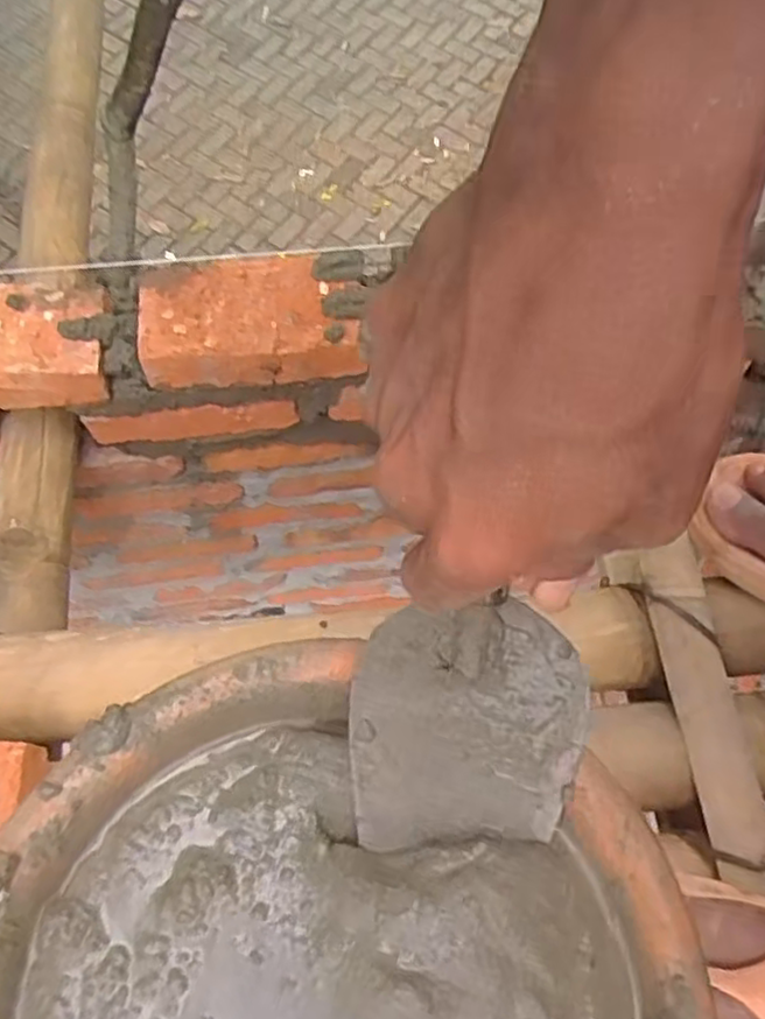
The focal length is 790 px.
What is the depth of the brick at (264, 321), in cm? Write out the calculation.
Opposite edges: (137, 343), (359, 327)
Real size ≈ 15.8 cm
Size in the image = √((359 − 137)² + (343 − 327)²) = 223 px
Depth = focal length × real size ÷ size in the image = 790 × 15.8 ÷ 223 = 56.0 cm
